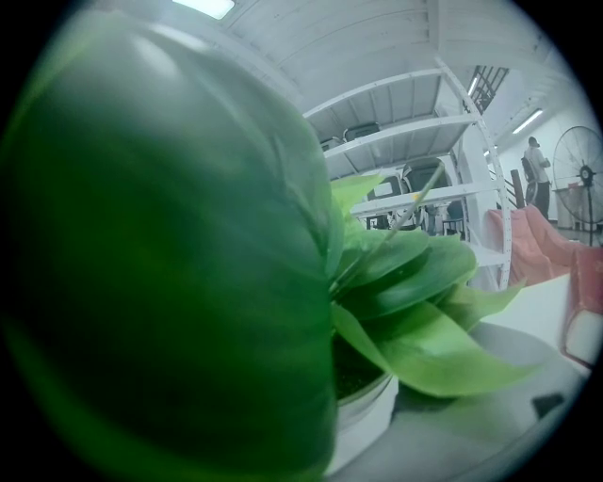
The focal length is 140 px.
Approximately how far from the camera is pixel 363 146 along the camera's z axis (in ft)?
2.557

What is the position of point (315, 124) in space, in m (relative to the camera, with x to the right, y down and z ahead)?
(0.126, -1.010, 1.054)

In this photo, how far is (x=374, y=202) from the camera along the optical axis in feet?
2.582

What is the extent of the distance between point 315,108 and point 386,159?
2.399 ft

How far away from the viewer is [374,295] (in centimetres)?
9.2

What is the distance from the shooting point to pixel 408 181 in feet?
2.471

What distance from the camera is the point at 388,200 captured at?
73.4 cm

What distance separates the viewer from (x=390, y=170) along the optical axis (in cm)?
81.6

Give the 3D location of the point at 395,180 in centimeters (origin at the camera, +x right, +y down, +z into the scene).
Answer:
(62.3, -38.7, 79.9)

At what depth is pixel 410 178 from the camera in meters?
0.737

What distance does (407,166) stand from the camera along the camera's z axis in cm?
74.7

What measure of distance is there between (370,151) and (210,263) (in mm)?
1174

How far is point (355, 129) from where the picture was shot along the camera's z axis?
84.6 cm

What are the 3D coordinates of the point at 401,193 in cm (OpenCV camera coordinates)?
(65.7, -29.6, 78.9)
